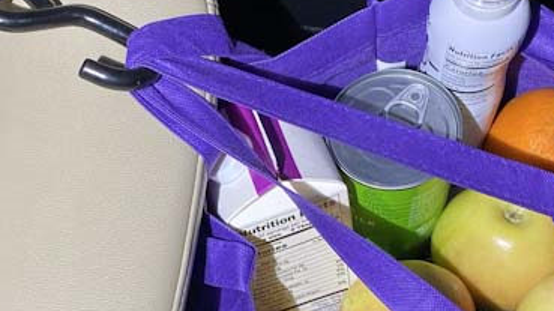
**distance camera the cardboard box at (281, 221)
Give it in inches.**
Around 38.2 inches.

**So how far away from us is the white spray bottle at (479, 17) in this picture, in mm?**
Roughly 881 millimeters from the viewpoint.

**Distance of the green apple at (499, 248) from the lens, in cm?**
The depth is 96.2 centimeters.

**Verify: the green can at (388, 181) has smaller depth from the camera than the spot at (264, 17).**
Yes

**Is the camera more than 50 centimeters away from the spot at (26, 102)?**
Yes

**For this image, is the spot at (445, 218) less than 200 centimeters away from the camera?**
Yes

